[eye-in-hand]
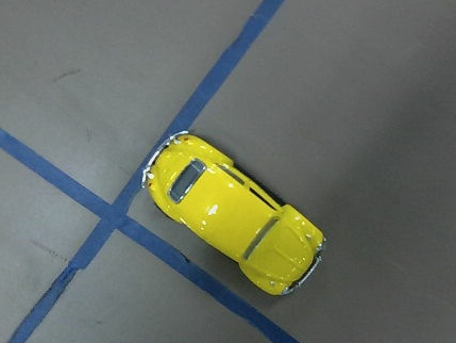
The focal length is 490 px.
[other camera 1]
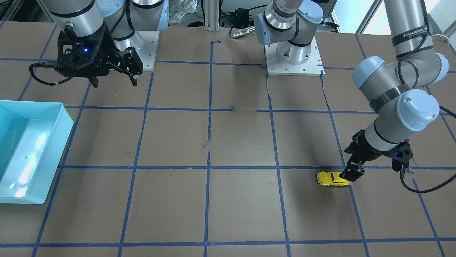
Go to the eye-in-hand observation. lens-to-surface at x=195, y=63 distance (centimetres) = 25.9
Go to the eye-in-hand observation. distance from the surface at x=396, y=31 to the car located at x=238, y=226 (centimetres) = 13.1
